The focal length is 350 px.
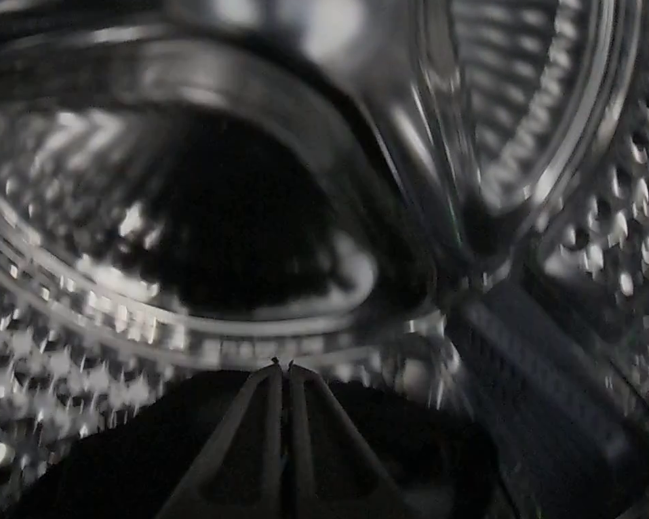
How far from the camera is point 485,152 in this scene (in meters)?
0.21

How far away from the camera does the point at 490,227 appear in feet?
0.81

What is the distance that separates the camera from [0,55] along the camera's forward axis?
0.373 feet

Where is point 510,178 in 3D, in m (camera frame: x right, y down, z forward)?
(0.131, -0.051, 0.229)

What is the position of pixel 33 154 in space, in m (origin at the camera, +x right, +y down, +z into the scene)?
(-0.151, -0.049, 0.140)

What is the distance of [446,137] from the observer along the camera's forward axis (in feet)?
0.63

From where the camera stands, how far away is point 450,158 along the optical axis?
204 mm

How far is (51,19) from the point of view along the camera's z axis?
4.17 inches

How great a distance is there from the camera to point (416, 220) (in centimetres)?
22.2

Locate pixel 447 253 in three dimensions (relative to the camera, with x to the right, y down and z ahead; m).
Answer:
(0.088, -0.003, 0.249)

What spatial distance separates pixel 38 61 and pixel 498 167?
280mm

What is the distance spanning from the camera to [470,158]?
21.2 cm

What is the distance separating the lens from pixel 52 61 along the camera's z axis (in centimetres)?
11.7
